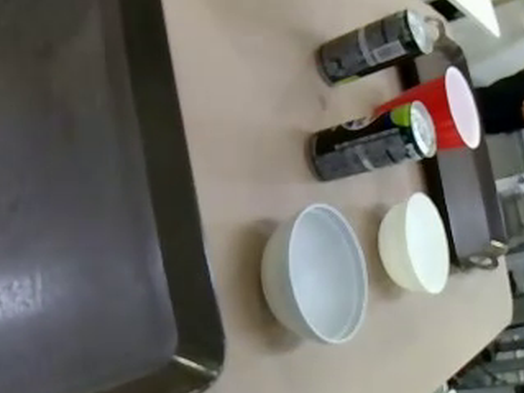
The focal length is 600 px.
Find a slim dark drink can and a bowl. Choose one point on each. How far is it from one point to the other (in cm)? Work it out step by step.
Slim dark drink can: pixel (398, 135), depth ~ 51.3 cm
Bowl: pixel (312, 267), depth ~ 51.7 cm
Difference across the image ~ 13.7 cm
Depth difference = 51.7 - 51.3 = 0.4 cm
Total distance = sqrt(difference across the image**2 + depth difference**2) = sqrt(13.7**2 + 0.4**2) = 13.7 cm
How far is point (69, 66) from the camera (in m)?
0.34
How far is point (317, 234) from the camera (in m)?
0.51
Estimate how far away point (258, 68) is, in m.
0.52
